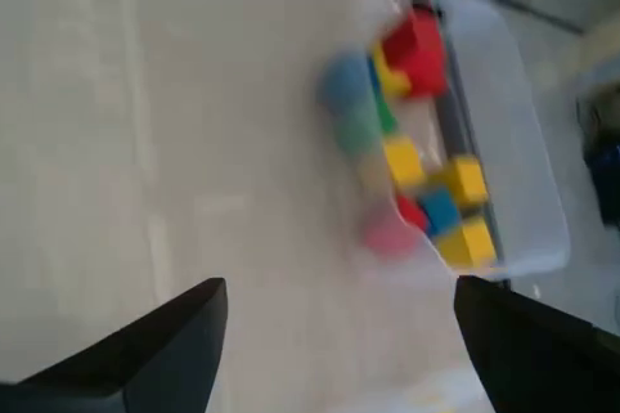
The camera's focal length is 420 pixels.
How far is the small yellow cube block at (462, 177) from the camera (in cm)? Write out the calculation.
True size ≈ 4.3 cm
Edges: (448, 163), (485, 201)
Size in pixels = sqrt((485 - 448)^2 + (201 - 163)^2) = 53 px
Depth = focal length * true size / size in pixels = 420 * 4.3 / 53 = 34.1 cm
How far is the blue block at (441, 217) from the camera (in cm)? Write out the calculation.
True size ≈ 3.1 cm
Edges: (433, 191), (446, 233)
Size in pixels = sqrt((446 - 433)^2 + (233 - 191)^2) = 44 px
Depth = focal length * true size / size in pixels = 420 * 3.1 / 44 = 29.6 cm
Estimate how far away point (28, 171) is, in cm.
20.4
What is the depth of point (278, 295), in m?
0.259
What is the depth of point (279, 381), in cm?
24.6
